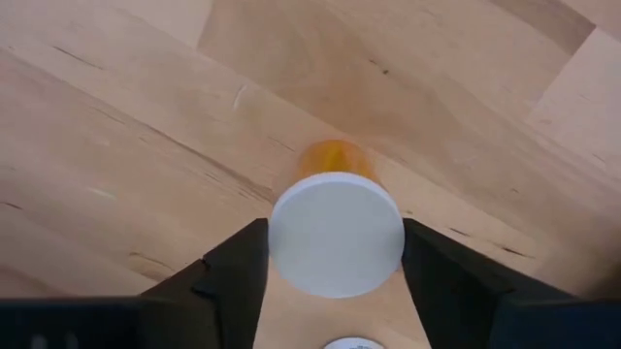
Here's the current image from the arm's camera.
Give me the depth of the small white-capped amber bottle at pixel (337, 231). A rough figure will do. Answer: 10 centimeters
